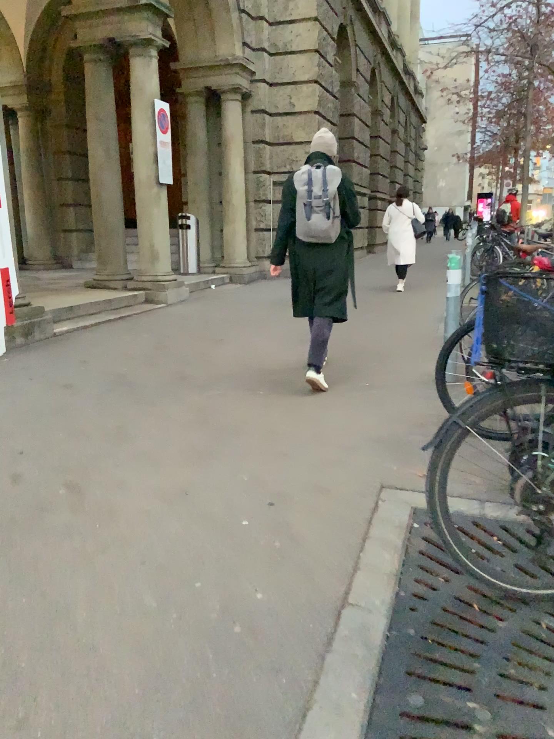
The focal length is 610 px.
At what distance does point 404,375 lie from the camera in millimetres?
4520

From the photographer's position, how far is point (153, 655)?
1.72m

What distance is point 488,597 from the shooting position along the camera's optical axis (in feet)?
6.56

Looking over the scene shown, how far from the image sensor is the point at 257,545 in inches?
89.5

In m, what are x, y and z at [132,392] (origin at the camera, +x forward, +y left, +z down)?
(4.13, 0.96, 0.21)

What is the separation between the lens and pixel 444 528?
207cm

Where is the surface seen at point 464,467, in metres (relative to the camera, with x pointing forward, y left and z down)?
(2.93, -0.90, 0.51)

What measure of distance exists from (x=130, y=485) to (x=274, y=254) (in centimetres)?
233

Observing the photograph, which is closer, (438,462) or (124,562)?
(438,462)

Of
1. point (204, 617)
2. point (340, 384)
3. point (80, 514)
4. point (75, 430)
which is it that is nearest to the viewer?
point (204, 617)

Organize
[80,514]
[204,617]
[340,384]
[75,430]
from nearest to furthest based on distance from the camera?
[204,617], [80,514], [75,430], [340,384]

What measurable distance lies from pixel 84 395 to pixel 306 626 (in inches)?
105

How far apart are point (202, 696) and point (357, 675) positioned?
1.38 ft

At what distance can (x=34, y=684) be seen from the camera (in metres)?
1.61

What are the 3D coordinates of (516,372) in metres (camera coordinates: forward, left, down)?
(1.83, -0.72, 0.03)

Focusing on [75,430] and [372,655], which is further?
[75,430]

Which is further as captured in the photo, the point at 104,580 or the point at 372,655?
the point at 104,580

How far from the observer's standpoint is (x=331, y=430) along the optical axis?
3.48 meters

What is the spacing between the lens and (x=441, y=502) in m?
2.04

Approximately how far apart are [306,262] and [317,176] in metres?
0.59

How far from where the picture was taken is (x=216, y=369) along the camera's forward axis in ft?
15.4

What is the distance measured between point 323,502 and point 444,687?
1.06m

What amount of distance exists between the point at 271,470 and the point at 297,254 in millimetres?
1898
